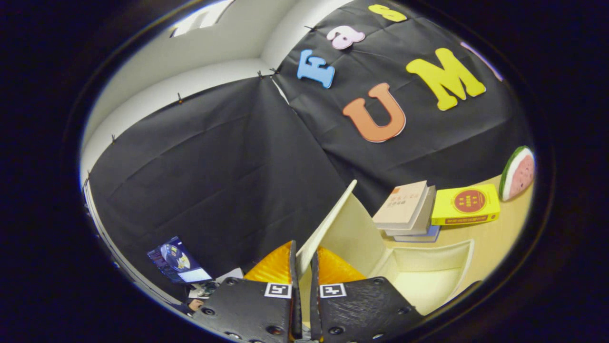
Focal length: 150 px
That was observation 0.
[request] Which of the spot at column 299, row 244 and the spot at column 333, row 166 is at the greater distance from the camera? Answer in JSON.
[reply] {"answer": "spot at column 333, row 166"}
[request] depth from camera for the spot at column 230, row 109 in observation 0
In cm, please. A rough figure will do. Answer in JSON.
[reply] {"answer_cm": 84}
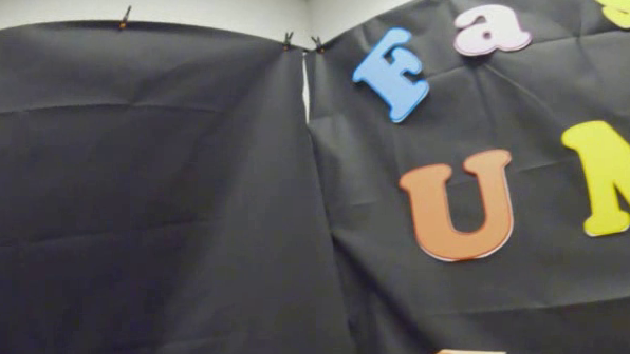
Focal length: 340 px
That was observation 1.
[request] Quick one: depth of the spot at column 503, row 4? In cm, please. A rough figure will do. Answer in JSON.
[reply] {"answer_cm": 83}
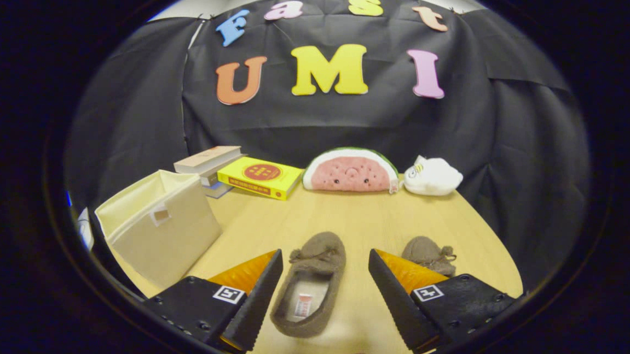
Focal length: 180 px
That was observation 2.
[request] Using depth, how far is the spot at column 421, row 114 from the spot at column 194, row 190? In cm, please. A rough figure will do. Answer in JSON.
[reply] {"answer_cm": 91}
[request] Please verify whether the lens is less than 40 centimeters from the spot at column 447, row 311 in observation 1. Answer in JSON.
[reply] {"answer": false}
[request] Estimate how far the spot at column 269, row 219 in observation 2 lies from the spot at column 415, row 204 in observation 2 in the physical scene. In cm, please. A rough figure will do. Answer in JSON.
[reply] {"answer_cm": 41}
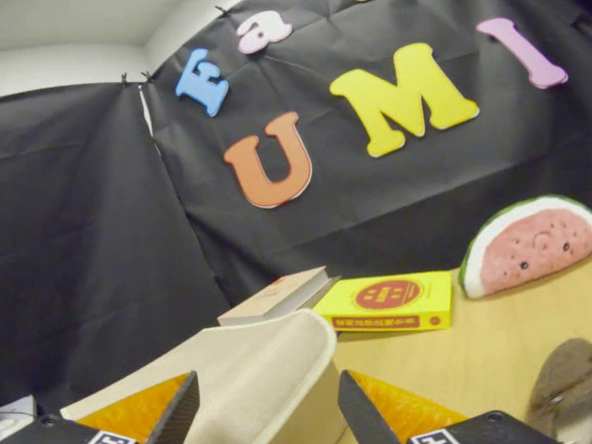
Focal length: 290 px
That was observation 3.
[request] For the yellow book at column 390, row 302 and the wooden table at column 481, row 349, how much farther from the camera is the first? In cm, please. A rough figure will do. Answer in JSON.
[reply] {"answer_cm": 18}
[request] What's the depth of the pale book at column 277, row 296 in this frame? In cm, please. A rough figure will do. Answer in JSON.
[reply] {"answer_cm": 62}
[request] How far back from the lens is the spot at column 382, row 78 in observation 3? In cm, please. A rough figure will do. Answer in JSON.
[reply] {"answer_cm": 73}
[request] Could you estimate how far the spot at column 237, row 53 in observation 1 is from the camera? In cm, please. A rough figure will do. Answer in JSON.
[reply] {"answer_cm": 119}
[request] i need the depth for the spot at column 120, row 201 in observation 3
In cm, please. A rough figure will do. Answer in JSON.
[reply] {"answer_cm": 100}
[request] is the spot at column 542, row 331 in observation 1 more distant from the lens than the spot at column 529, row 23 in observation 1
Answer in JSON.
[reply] {"answer": false}
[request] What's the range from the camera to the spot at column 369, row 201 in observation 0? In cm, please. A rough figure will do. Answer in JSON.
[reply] {"answer_cm": 103}
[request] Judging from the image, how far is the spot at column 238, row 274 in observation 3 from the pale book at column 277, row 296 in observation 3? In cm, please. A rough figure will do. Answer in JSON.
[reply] {"answer_cm": 55}
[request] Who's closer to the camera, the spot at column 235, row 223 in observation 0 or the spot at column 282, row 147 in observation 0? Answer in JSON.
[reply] {"answer": "spot at column 235, row 223 in observation 0"}
